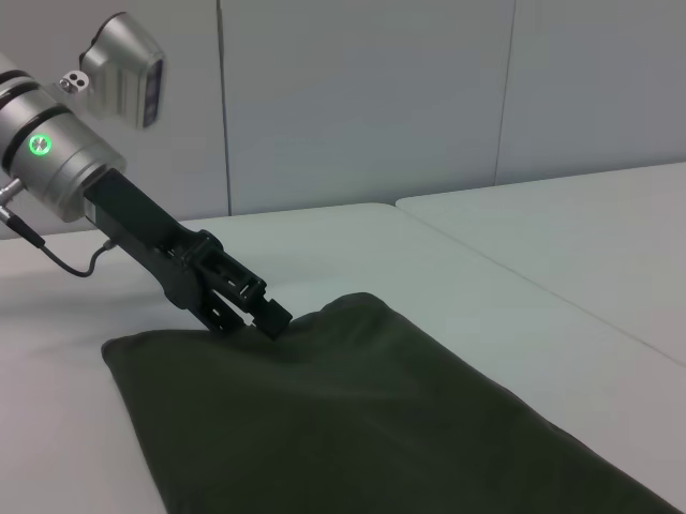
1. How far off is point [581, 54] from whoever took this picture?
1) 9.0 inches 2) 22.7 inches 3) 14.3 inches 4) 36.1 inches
4)
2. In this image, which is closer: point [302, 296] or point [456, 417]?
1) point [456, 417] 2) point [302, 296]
1)
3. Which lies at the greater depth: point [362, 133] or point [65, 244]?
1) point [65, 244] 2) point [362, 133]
2)
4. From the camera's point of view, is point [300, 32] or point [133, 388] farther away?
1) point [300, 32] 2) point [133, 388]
1)
